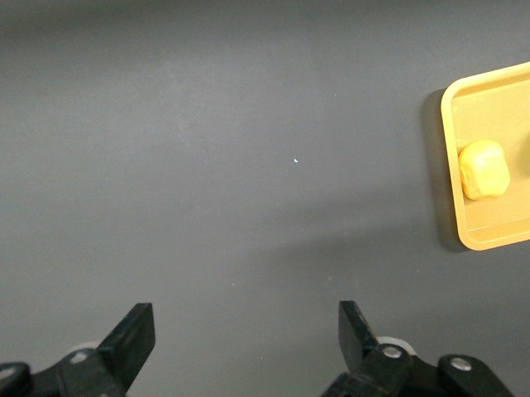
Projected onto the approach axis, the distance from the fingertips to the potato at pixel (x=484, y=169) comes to 0.297 m.
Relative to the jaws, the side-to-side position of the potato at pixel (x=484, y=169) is 0.317 m to the right.
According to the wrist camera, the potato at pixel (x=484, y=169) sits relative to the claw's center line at 0.083 m up.
